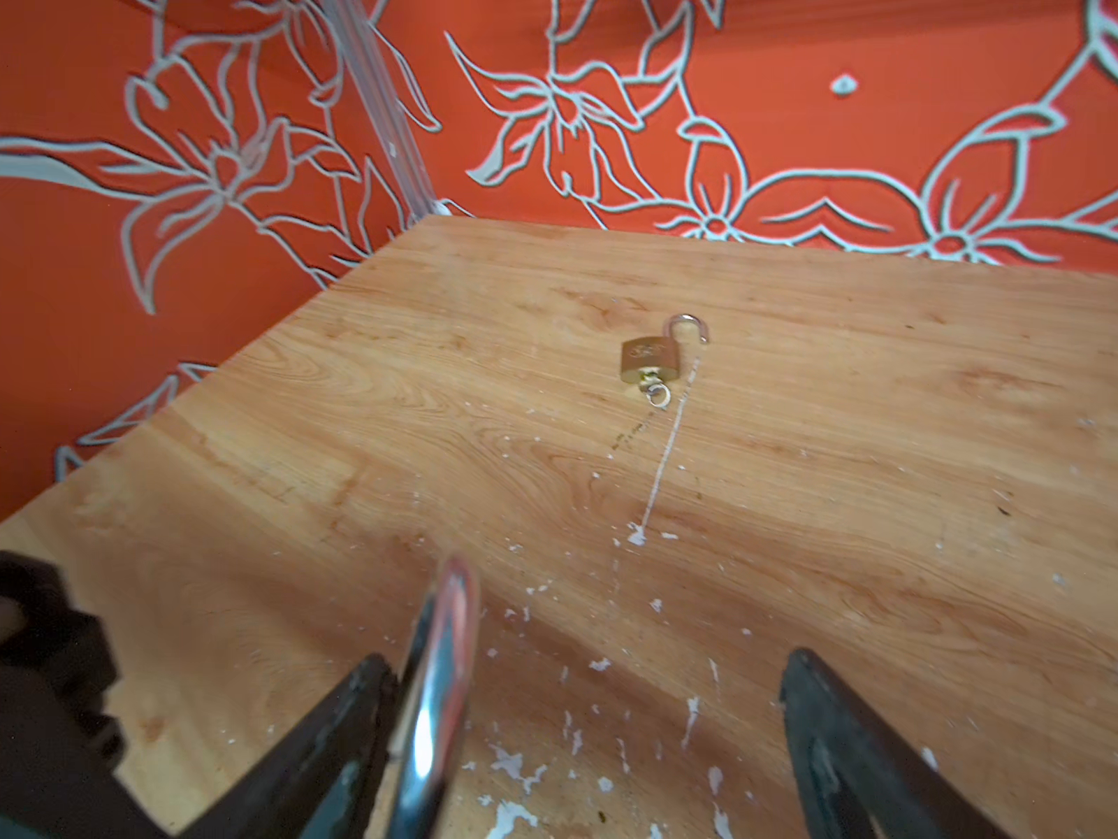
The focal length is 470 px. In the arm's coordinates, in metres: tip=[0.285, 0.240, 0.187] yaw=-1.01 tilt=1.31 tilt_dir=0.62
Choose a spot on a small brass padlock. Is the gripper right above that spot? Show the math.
Small brass padlock: pixel (649, 359)
Going straight down, the gripper lands at: (669, 831)
Error right in the picture: about 0.024 m, after correcting for the viewing angle (in raw pixels, the point is left of the landing spot)
Error up in the picture: about 0.286 m
Picture right, in the arm's axes = (cos(yaw), sin(yaw)) = (cos(-1.01), sin(-1.01)) = (0.532, -0.847)
Picture up, in the arm's axes = (-sin(yaw), cos(yaw)) = (0.847, 0.532)
Move = error right * picture right + error up * picture up = 0.024 * (0.532, -0.847) + 0.286 * (0.847, 0.532) = (0.255, 0.132) m
Goal = tip + move = (0.285, 0.240) + (0.255, 0.132) = (0.540, 0.372) m
Length of the move = sqrt(0.255^2 + 0.132^2) = 0.287 m
Lined up (within 0.02 m)? 0.287 >= 0.02, so no
